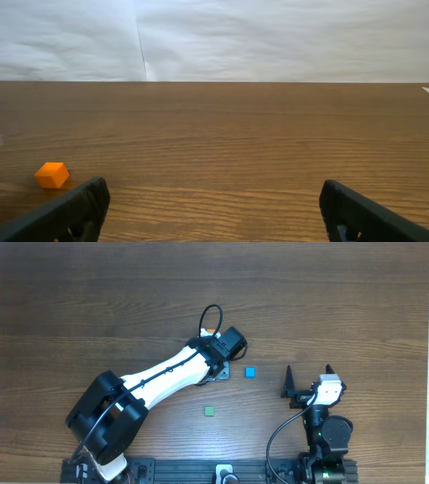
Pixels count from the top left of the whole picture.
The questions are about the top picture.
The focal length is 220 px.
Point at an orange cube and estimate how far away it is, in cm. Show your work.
Location: (51, 174)
Edges: (51, 162), (51, 188)
Size in pixels = 188 - 162 = 26 px
Real size ≈ 3.8 cm
Distance = focal length · real size / size in pixels = 220 · 3.8 / 26 = 32.2 cm
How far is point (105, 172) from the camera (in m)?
0.346
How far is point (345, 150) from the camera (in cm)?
38.2
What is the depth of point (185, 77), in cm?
63.6
